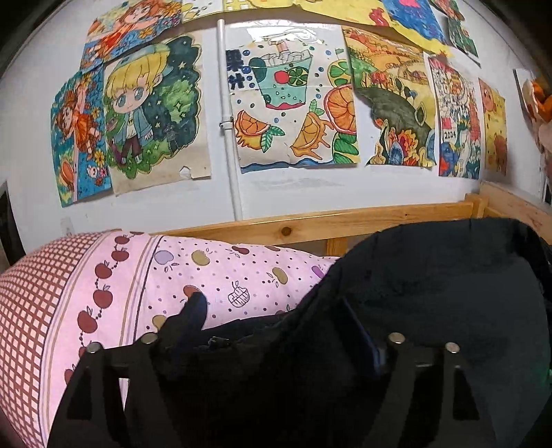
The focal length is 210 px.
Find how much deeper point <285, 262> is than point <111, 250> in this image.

6.7 centimetres

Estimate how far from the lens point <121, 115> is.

32.2 centimetres

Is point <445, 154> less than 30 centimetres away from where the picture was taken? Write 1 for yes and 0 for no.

0

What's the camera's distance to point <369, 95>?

35.6 centimetres

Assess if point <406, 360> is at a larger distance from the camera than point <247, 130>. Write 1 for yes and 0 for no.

0

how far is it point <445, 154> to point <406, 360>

64.2 centimetres

